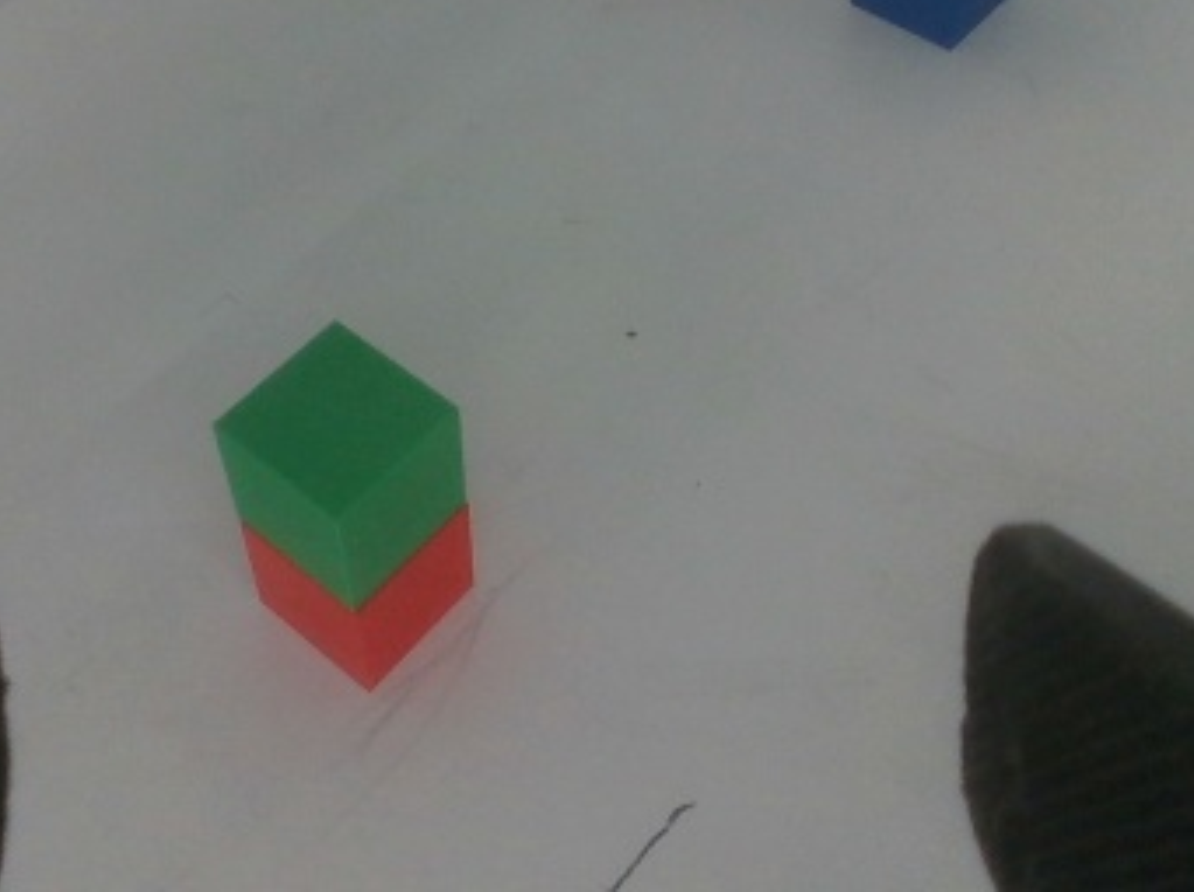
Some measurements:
1. Planning a pinch grasp: is the green cube narrower than the 0.038 m finger gap?
1. Yes 2. No
2
